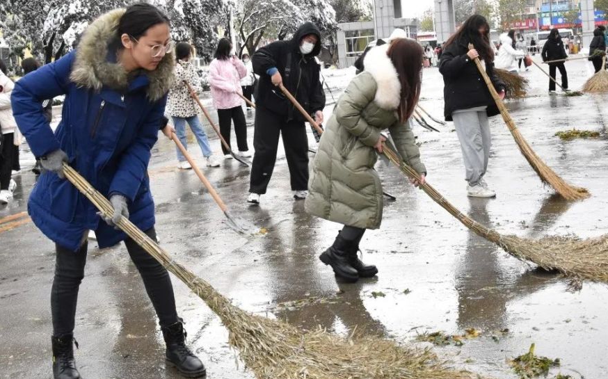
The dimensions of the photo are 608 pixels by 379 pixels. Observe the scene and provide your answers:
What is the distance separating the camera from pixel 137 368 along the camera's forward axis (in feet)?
14.8

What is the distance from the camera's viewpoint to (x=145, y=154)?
432 cm

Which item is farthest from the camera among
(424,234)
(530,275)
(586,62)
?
(586,62)

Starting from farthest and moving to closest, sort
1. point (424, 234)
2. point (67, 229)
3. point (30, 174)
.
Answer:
point (30, 174), point (424, 234), point (67, 229)

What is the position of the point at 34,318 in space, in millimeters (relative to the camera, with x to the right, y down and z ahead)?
(-1638, 786, 5524)

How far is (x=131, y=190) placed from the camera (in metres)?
4.15

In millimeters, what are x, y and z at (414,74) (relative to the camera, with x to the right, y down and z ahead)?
(673, -700, 5528)

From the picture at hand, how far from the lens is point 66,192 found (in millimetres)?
4163

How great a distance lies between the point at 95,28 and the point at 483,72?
4.99m

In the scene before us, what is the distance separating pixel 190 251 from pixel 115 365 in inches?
104

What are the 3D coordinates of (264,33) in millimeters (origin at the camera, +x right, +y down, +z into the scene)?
(-2384, -9289, 54136)

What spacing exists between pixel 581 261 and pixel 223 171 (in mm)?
6882

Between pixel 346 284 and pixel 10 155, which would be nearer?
pixel 346 284

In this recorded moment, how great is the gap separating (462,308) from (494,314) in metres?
0.22

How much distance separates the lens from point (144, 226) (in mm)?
4378

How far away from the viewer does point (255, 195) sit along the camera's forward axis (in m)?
9.01

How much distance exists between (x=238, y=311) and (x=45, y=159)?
1.10 metres

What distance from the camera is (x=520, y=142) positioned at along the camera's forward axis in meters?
8.54

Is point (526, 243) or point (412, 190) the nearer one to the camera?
point (526, 243)

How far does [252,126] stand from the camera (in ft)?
60.9

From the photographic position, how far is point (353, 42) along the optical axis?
6646cm

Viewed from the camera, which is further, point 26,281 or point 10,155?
point 10,155

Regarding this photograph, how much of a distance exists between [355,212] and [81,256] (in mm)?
2022
